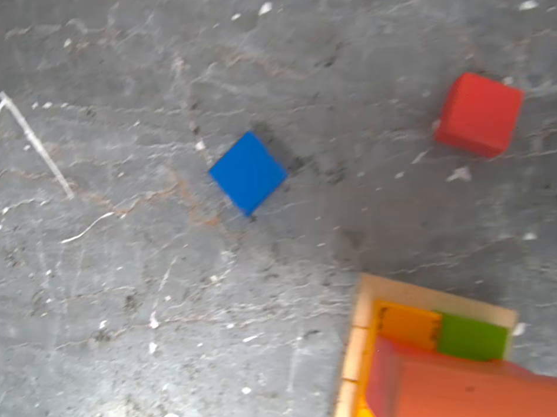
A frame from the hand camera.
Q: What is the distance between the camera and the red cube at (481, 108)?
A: Looks like 7.6 in.
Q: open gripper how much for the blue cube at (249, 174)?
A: I'd put it at 1.1 in.
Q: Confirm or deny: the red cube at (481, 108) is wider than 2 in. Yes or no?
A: no
